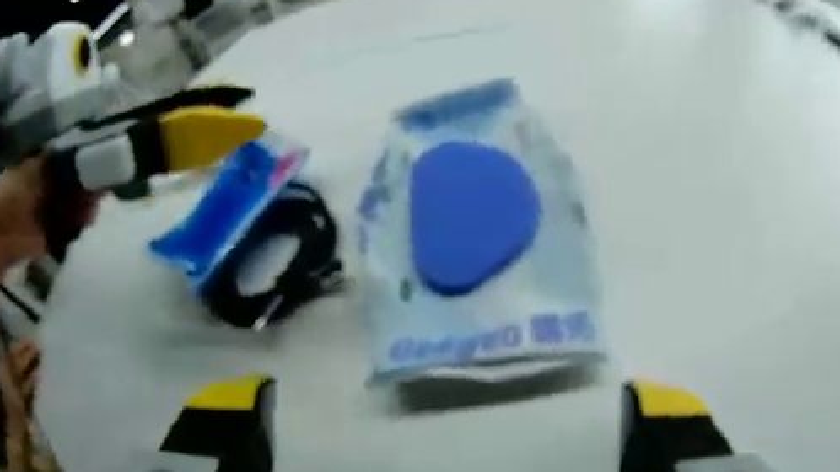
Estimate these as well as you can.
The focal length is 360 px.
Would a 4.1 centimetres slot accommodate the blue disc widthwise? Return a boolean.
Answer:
false
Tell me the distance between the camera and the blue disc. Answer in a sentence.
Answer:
It's roughly 20.1 centimetres from the lens.
